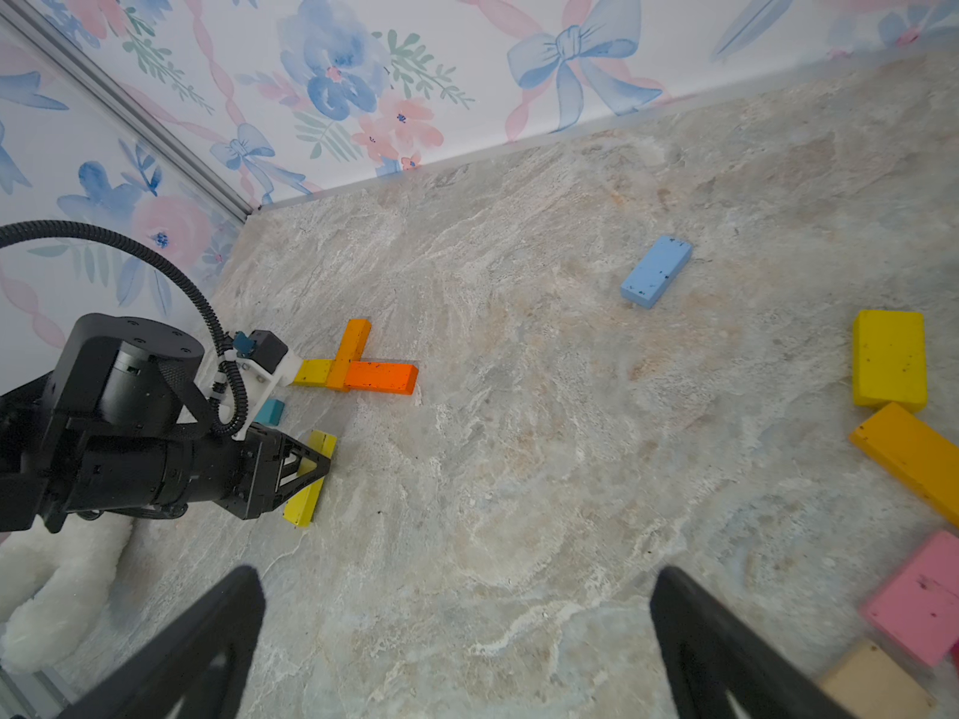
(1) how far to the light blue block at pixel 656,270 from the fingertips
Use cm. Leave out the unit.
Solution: 34.1
